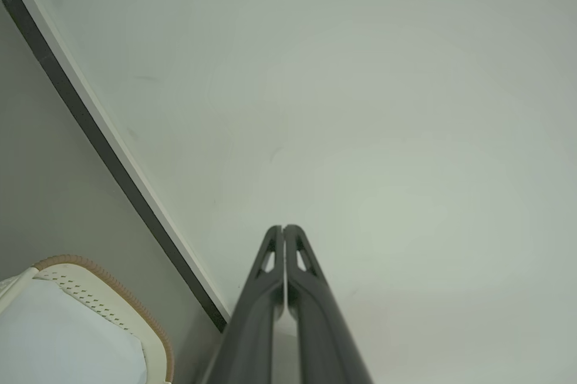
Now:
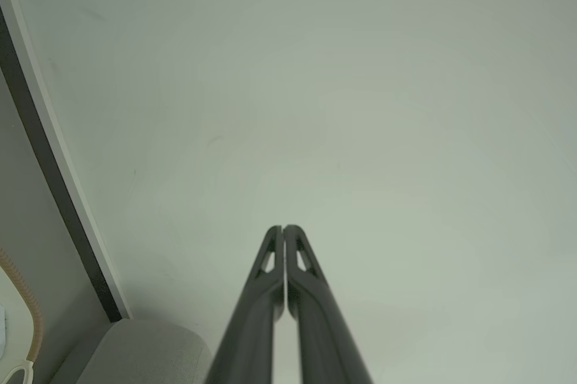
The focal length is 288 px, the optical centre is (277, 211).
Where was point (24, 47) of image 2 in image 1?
[104, 122]
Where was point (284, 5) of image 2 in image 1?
[306, 1]
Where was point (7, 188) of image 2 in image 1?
[121, 240]
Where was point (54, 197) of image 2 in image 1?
[156, 239]
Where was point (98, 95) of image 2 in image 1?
[169, 143]
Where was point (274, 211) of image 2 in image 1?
[351, 204]
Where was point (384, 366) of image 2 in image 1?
[519, 345]
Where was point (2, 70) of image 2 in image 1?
[93, 146]
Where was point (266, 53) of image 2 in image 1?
[301, 52]
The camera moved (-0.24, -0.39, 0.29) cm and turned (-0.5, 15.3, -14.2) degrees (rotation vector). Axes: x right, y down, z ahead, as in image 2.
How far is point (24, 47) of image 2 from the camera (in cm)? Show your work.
Match in image 1: (104, 122)
Lens distortion: too large to triangulate
Estimated depth: about 46.2 cm
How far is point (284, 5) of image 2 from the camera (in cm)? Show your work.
Match in image 1: (306, 1)
Lens distortion: too large to triangulate
Estimated depth: about 43.8 cm
